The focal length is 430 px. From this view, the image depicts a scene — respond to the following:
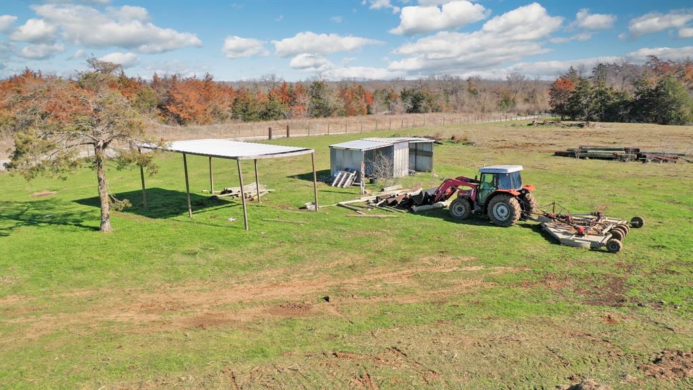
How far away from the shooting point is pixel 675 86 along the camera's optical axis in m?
62.3

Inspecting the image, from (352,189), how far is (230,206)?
671 cm

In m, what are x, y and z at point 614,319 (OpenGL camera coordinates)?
(5.81, -2.70, -9.43)

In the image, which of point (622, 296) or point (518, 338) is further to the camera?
point (622, 296)

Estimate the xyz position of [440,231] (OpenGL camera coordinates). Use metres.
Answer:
(3.43, -1.34, -15.77)

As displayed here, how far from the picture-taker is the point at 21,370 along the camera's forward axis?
25.2 ft

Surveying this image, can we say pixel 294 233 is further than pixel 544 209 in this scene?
No

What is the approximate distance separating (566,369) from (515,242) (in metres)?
7.31

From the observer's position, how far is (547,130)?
5731cm

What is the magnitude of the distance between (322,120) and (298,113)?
33.1 ft

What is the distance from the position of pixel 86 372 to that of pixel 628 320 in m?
10.7

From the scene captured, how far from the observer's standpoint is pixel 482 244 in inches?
567

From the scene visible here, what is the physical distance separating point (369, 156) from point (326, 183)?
3124 mm

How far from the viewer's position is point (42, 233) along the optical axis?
51.8 feet

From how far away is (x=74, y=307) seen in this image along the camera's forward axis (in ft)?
33.7

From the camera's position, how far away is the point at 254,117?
70.2 m

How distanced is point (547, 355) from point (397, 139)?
66.0 feet

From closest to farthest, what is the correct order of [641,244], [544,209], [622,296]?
[622,296] → [641,244] → [544,209]

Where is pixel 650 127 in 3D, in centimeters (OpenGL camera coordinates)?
(3988, 885, -5706)

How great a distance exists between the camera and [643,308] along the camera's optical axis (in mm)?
9914

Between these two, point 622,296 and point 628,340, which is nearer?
point 628,340

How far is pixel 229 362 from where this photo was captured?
784cm

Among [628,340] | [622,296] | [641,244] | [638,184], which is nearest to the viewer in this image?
[628,340]
